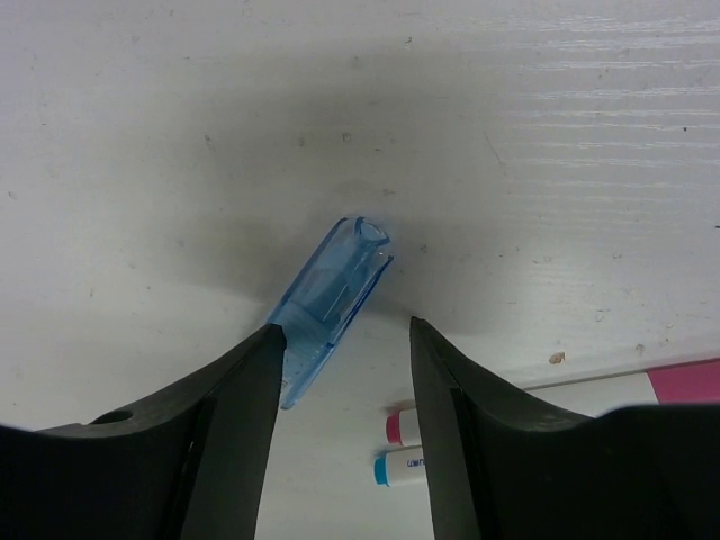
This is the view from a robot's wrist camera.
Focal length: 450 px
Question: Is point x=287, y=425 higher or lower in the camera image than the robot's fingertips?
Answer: Lower.

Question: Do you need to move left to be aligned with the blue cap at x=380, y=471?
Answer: No.

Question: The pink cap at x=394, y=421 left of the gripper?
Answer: No.

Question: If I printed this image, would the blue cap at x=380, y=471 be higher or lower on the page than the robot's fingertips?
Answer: Lower.

